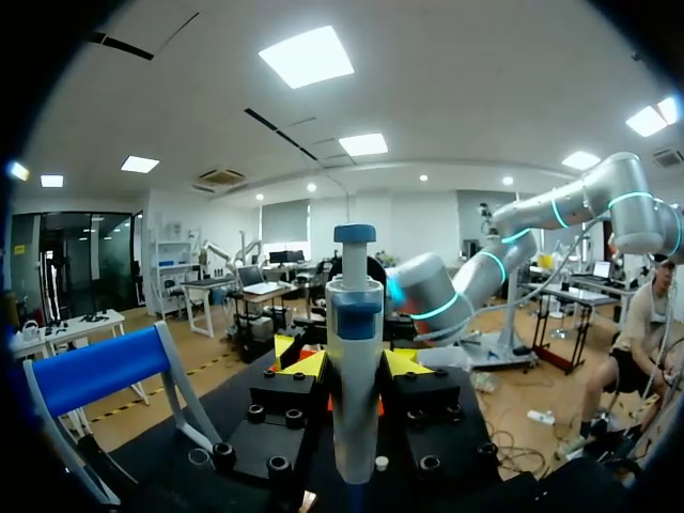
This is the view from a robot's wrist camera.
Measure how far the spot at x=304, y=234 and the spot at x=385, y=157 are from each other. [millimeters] approx 3143 millimeters
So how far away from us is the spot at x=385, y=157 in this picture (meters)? The depth is 3.411 meters.
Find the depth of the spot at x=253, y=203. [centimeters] Close to 557.1 centimeters.
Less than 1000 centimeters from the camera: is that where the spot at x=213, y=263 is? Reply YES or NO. YES.
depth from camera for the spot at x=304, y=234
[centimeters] About 579.6 centimeters.
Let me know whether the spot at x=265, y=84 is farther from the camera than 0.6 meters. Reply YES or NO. YES.
